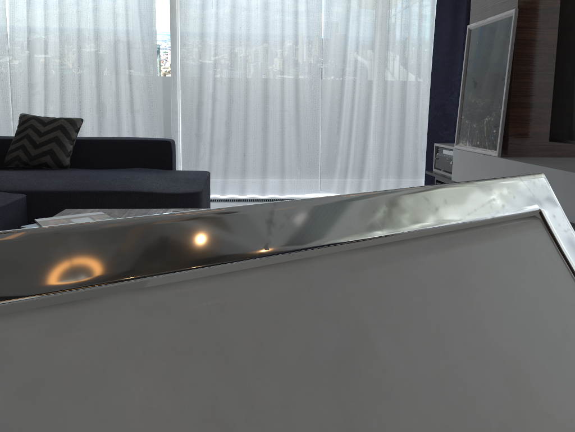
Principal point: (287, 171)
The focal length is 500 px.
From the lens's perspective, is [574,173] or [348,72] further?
[348,72]

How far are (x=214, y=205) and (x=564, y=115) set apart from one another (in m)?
2.37

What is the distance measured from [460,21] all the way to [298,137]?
1594mm

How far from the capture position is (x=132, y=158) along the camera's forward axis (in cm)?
333

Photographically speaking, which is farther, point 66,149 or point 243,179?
point 243,179

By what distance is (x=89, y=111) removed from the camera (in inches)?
154

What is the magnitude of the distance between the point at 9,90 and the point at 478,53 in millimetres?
3367

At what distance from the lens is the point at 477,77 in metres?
2.69

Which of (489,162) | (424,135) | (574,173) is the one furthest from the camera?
(424,135)

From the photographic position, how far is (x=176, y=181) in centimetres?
285

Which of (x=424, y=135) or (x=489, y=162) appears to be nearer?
(x=489, y=162)

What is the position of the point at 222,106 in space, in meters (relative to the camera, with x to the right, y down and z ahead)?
(-0.52, -0.52, 3.96)

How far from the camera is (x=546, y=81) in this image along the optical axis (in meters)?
2.40

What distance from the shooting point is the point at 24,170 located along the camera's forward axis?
3.05m

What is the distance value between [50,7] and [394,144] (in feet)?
9.51

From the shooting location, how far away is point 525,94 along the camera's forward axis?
2.40 meters

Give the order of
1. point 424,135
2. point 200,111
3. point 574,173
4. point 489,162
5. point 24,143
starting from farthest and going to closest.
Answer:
1. point 424,135
2. point 200,111
3. point 24,143
4. point 489,162
5. point 574,173

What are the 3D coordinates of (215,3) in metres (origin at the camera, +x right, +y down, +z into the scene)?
(-0.56, -1.29, 3.82)

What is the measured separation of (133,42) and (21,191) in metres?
1.77

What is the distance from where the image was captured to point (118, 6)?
381 centimetres

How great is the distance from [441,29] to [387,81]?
60cm

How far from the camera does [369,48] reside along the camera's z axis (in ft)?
13.0

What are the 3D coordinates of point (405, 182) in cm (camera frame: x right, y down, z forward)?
(99, 9, 417)
